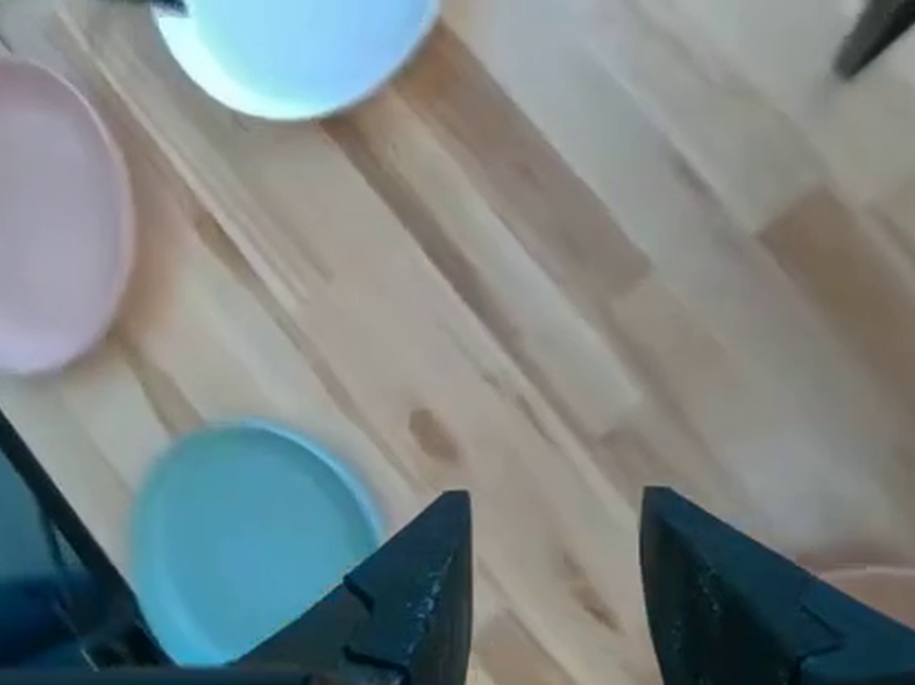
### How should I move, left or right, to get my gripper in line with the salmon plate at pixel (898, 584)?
Right

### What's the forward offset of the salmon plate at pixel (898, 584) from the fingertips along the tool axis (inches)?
Around 7.7 in

